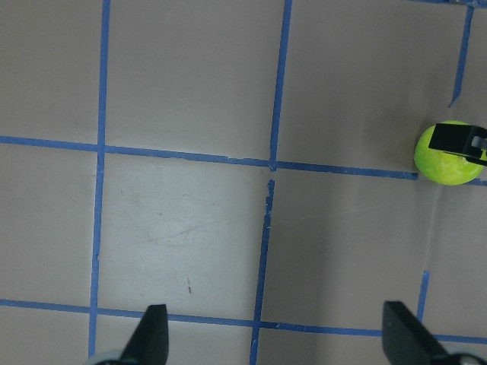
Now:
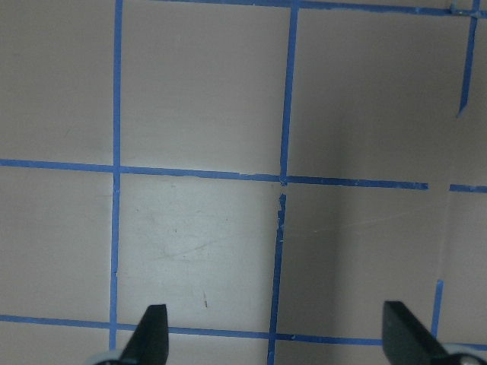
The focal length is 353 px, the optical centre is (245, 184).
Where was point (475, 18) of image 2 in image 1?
[472, 7]
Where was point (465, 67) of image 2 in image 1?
[459, 56]
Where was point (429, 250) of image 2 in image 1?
[417, 241]
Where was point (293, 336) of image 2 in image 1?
[277, 324]
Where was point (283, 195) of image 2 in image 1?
[272, 181]
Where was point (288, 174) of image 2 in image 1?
[277, 159]
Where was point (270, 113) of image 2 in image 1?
[261, 96]
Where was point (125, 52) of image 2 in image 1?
[113, 26]
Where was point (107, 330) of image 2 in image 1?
[87, 315]
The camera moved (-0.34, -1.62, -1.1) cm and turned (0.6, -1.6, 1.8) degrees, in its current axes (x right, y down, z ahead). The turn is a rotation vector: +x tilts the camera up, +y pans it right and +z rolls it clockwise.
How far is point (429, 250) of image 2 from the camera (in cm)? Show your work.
Match in image 1: (417, 241)
Lens distortion: small
Corrected for the turn = (417, 241) rotated by (-0.6, 1.6, -1.8) degrees = (431, 240)
Disparity in y = 240 − 250 = -10 px
Pixels from centre = 240 − 184 = 56 px
Depth = (focal length × move down − pixels from centre × move ahead) / disparity = (353 × (-1.62) − 56 × (-1.1)) / (-10) = (-571.86 − (-61.6)) / (-10) = -510.26 / (-10) = 51.0 cm
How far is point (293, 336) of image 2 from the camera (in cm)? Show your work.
Match in image 1: (277, 324)
Lens distortion: small
Corrected for the turn = (277, 324) rotated by (-0.6, 1.6, -1.8) degrees = (292, 327)
Disparity in y = 327 − 336 = -9 px, too small to triangulate
Depth by eye ≈ 52.3 cm
